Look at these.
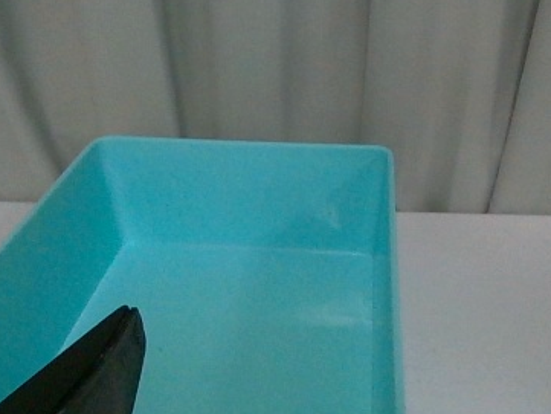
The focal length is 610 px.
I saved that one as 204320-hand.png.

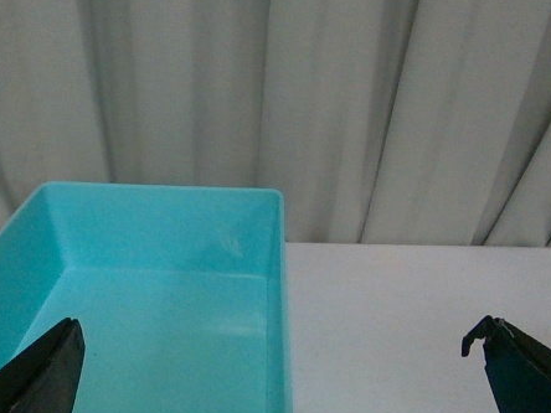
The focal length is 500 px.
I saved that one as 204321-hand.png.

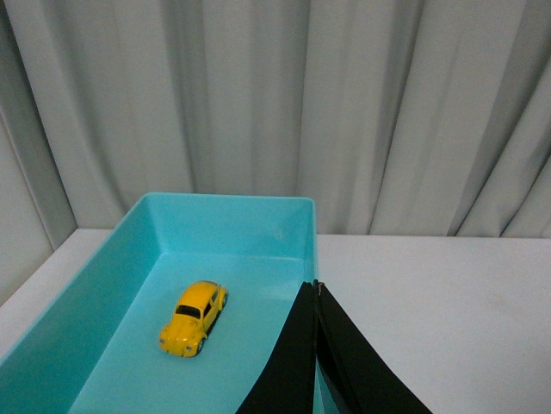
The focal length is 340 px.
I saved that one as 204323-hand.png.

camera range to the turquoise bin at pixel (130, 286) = 0.441 meters
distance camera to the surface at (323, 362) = 0.081 meters
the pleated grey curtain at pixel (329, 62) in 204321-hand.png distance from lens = 0.470 meters
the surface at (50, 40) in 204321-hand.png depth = 0.441 meters
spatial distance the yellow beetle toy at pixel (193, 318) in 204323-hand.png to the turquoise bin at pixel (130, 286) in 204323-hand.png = 0.118 meters
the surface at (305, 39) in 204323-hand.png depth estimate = 0.416 meters
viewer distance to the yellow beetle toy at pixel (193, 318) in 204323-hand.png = 0.378 meters
